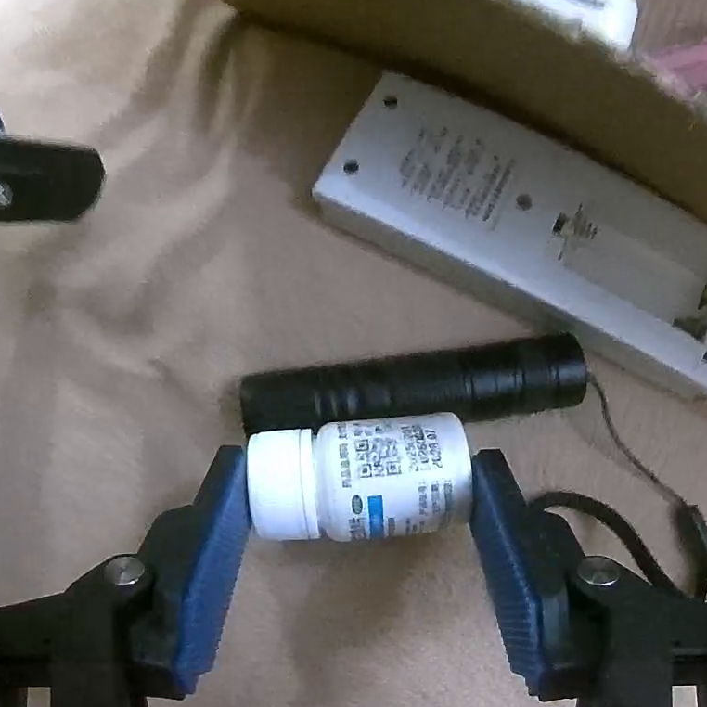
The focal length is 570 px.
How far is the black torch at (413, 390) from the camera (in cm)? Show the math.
Physical span ≈ 8.6 cm
Opposite edges: (241, 414), (586, 368)
Span in pixels = sqrt((586 - 241)^2 + (414 - 368)^2) = 348 px
Distance = focal length * physical span / span in pixels = 570 * 8.6 / 348 = 14.1 cm
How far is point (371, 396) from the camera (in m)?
0.13
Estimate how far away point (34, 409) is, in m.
0.15
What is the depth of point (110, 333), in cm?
15.5
